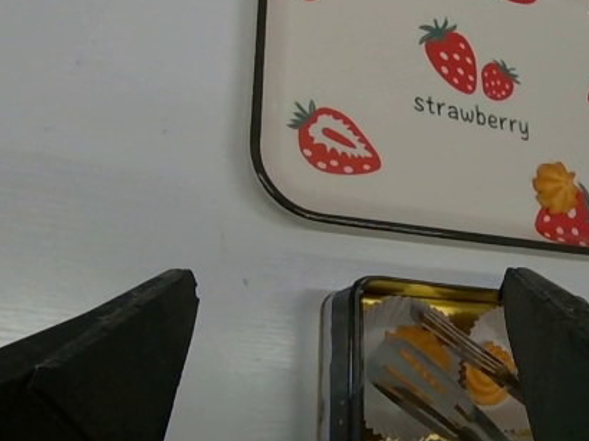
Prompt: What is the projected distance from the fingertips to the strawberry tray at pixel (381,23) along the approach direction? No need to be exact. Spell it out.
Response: Twenty-nine centimetres.

